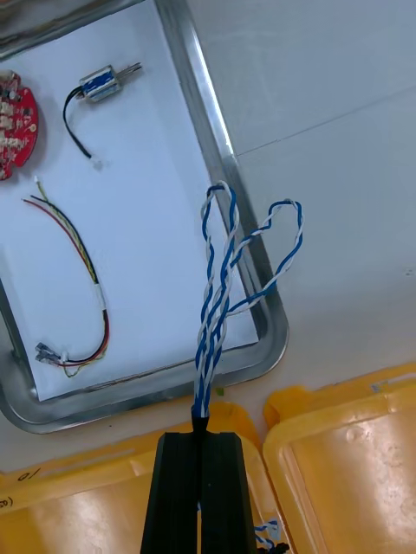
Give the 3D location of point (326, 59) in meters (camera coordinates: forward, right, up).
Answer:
(0.272, 0.101, 0.175)

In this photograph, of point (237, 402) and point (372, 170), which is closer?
point (372, 170)

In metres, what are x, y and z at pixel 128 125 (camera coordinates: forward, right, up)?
(0.289, -0.061, 0.129)

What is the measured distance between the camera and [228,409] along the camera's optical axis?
0.992ft

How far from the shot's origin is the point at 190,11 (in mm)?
277

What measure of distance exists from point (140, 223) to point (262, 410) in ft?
0.651

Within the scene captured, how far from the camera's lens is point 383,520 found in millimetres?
306

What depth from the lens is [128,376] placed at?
31.1 cm

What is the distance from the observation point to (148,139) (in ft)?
0.947

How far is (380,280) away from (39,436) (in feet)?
1.143

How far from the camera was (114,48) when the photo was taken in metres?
0.282

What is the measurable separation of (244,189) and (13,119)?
0.670ft

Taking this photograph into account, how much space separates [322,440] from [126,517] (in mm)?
202

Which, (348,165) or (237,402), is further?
(237,402)

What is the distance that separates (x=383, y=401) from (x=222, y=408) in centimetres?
13.2

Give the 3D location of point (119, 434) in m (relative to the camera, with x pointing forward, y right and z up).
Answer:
(0.323, -0.077, -0.149)

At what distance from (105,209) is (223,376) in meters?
0.174

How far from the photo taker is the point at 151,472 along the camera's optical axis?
252mm

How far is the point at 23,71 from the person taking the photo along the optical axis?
0.292 m

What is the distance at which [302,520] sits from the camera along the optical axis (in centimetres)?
24.6
